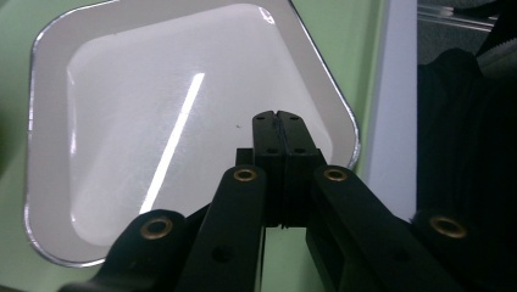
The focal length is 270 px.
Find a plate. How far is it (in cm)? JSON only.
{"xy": [151, 122], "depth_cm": 15.0}
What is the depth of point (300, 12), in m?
0.183
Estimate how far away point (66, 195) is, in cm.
13.3
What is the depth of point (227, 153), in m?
0.141
